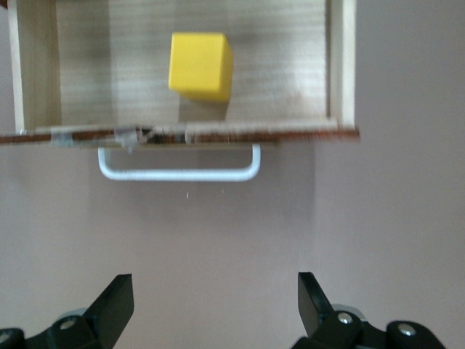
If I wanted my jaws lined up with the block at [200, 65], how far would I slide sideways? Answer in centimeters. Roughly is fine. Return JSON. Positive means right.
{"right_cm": -2}

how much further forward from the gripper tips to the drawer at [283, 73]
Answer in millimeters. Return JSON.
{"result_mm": 141}

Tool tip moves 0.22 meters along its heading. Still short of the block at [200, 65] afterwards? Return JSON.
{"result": false}

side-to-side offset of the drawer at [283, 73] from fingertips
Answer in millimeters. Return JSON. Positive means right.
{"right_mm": 63}

